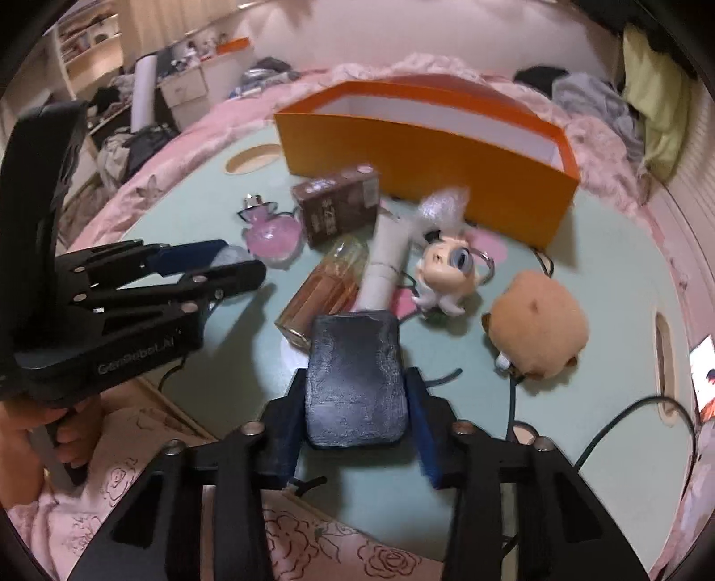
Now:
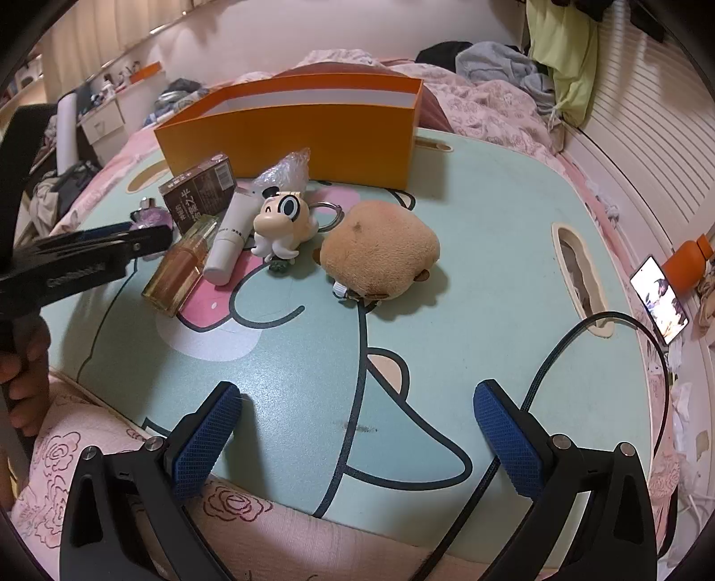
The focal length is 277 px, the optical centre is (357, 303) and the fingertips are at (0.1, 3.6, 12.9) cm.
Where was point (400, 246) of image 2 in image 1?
[567, 334]
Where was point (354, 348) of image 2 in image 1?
[503, 420]
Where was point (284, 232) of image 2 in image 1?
[457, 289]
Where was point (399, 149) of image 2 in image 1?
[552, 212]
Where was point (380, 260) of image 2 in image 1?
[549, 344]
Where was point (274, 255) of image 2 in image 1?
[437, 308]
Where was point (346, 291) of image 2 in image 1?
[508, 365]
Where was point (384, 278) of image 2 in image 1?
[548, 362]
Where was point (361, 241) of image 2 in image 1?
[536, 323]
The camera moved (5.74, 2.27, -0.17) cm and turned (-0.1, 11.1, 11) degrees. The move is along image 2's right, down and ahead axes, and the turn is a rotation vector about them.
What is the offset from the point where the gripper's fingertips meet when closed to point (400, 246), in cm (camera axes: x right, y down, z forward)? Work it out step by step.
Match in image 1: (567, 334)
Lens distortion: too large to triangulate
Depth ~ 12.0 cm
Right of the camera = (x - centre x) * depth / focal length = (400 - 357) * 12.0 / 277 = 1.9 cm
Down from the camera = (y - centre y) * depth / focal length = (246 - 303) * 12.0 / 277 = -2.5 cm
Offset = (right, down, depth) - fingertips = (1.9, -2.5, 12.0) - (0.1, 3.6, 12.9) = (1.8, -6.1, -0.9) cm
Is that point where the fingertips would close? no
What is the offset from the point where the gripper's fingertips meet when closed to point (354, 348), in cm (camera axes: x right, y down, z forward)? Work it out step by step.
Match in image 1: (503, 420)
Lens distortion: too large to triangulate
Depth ~ 12.3 cm
Right of the camera = (x - centre x) * depth / focal length = (354 - 357) * 12.3 / 277 = -0.1 cm
Down from the camera = (y - centre y) * depth / focal length = (348 - 303) * 12.3 / 277 = 2.0 cm
Offset = (right, down, depth) - fingertips = (-0.1, 2.0, 12.3) - (0.1, 3.6, 12.9) = (-0.2, -1.6, -0.6) cm
Is that point where the fingertips would close? maybe
